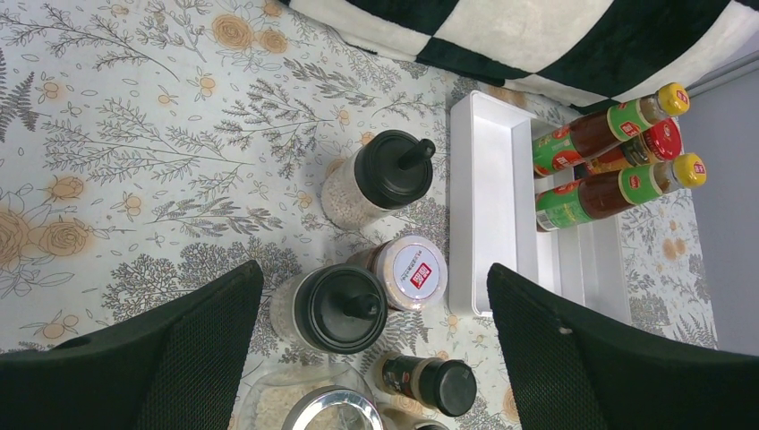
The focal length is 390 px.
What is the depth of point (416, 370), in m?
0.314
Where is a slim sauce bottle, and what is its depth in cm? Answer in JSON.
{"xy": [596, 132], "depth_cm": 43.7}
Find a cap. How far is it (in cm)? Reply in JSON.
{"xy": [688, 167], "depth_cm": 35.6}
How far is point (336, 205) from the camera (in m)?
0.358
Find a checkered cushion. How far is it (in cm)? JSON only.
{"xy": [592, 53], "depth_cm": 44.4}
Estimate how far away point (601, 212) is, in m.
0.432
